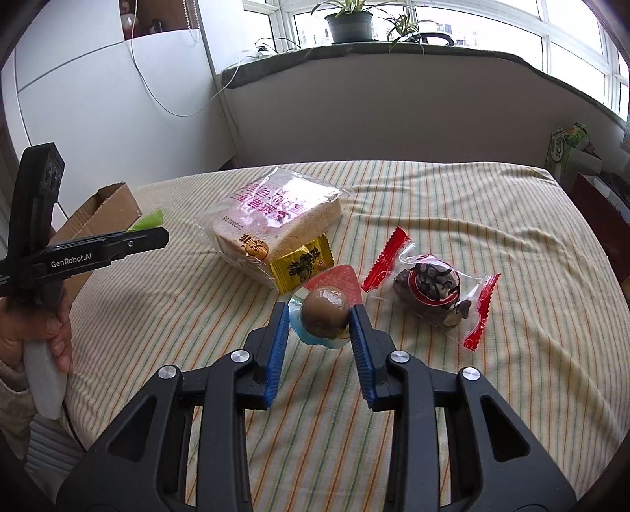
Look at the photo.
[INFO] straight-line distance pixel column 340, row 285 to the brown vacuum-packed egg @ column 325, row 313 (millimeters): 24
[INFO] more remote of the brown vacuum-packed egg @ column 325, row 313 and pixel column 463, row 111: pixel column 463, row 111
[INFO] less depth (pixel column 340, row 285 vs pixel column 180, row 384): pixel column 180, row 384
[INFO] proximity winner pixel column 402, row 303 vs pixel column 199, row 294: pixel column 402, row 303
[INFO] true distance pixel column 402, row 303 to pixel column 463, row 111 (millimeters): 648
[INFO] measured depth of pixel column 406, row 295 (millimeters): 136
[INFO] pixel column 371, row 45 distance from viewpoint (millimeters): 457
